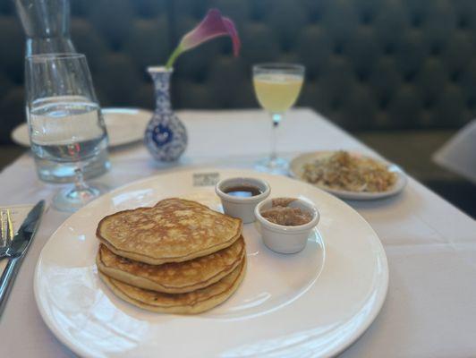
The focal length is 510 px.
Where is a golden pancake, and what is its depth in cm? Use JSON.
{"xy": [171, 270], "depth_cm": 47.3}
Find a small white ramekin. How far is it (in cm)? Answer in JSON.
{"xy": [286, 233], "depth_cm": 50.9}
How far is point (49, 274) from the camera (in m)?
0.468
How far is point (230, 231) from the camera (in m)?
0.516
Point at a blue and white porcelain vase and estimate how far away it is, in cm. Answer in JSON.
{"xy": [165, 121], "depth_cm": 71.3}
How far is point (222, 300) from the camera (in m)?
0.456
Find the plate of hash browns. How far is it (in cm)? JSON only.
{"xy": [349, 174], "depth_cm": 64.8}
